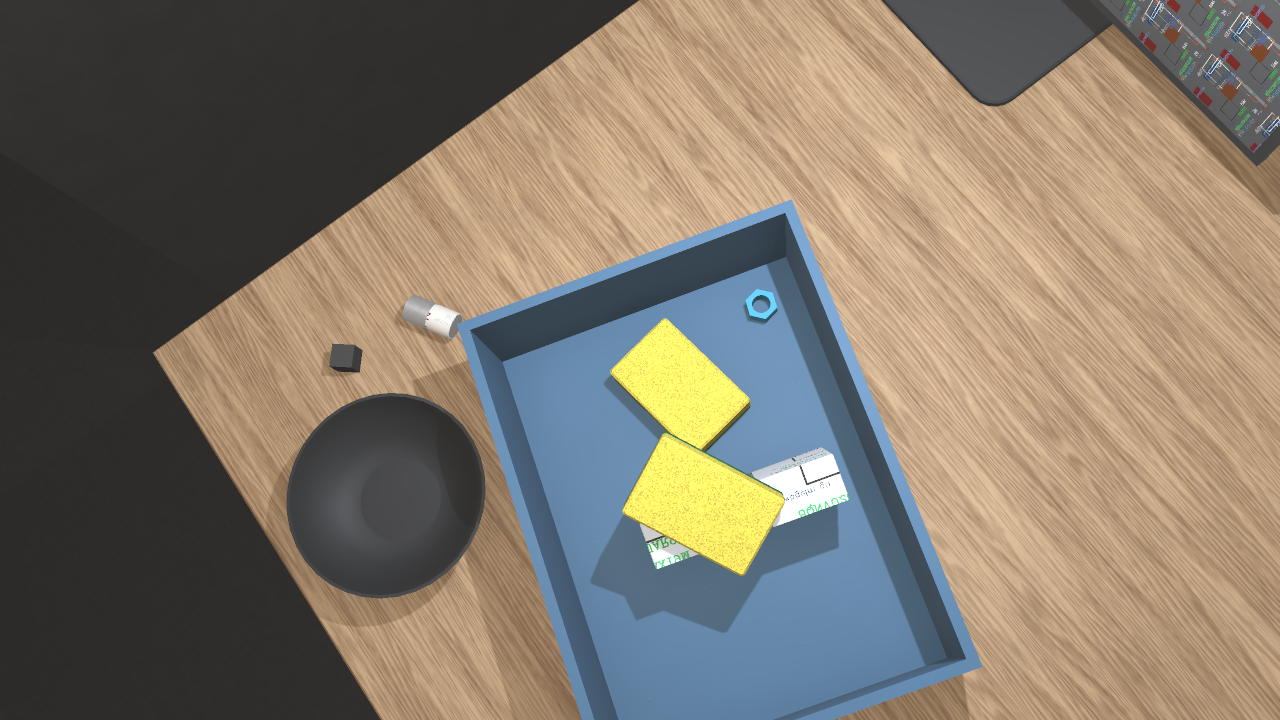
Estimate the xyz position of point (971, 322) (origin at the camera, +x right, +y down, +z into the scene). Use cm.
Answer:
(29.8, -3.4, 108.5)

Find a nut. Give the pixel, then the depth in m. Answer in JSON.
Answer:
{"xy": [759, 296], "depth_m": 1.102}

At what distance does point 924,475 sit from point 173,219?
0.95m

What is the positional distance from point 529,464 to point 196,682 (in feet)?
4.18

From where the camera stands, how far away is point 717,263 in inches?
42.10

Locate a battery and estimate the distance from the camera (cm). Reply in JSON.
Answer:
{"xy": [432, 316], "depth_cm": 112.3}

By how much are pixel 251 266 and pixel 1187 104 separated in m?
1.18

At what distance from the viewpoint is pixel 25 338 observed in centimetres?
224.7

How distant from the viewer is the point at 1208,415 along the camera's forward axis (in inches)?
40.99

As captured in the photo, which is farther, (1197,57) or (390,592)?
(390,592)

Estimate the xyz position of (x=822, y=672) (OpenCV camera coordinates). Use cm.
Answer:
(15.6, 26.6, 102.9)

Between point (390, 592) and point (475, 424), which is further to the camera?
point (475, 424)

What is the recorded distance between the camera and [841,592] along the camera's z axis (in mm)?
1042

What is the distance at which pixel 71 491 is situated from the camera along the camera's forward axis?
7.103 feet

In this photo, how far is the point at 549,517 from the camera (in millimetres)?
1069

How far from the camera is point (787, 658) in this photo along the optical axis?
1.03 metres

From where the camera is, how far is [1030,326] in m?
1.08

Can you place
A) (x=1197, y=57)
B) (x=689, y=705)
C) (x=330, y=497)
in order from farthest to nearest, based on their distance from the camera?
(x=330, y=497) > (x=689, y=705) > (x=1197, y=57)

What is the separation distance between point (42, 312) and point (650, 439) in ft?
5.33
